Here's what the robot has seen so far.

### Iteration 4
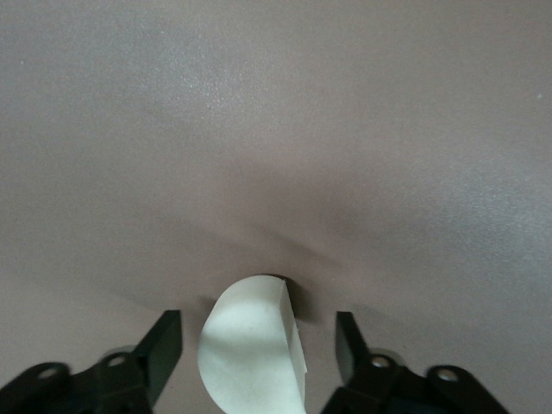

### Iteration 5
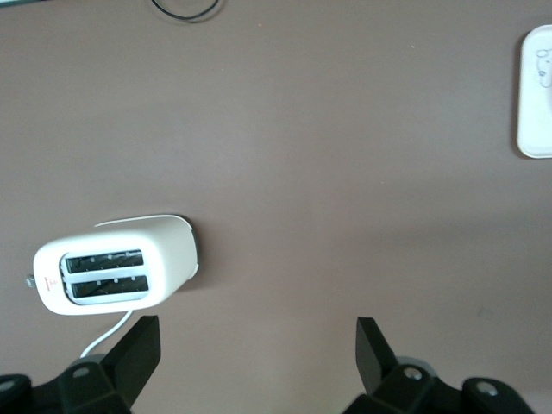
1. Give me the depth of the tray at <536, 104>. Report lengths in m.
0.580
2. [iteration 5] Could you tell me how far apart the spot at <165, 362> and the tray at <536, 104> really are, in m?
0.872
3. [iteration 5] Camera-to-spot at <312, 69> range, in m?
0.607
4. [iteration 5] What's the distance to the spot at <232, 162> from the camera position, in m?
0.640
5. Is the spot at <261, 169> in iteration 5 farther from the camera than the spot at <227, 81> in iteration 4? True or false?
True.
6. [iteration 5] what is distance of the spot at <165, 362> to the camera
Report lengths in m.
0.708
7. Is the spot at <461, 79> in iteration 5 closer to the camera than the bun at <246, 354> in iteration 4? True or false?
False.
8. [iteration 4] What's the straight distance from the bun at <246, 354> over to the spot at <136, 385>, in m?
0.053
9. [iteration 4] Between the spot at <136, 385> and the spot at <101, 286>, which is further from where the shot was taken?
spot at <101, 286>
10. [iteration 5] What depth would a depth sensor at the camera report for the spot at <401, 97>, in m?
0.601
